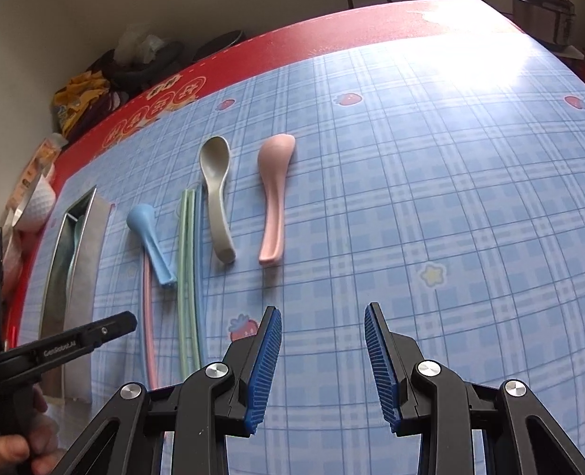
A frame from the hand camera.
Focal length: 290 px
Pixel 525,167 sits 17.4cm from the camera.
Pixel 209,260 and pixel 276,210 sit about 7.3cm from each other.
Judging by eye, pixel 276,210 is 23.4cm from the camera.
The z-distance from the camera to pixel 478,168 is 19.1cm.
Pixel 170,283 sits 24.3cm from the camera.
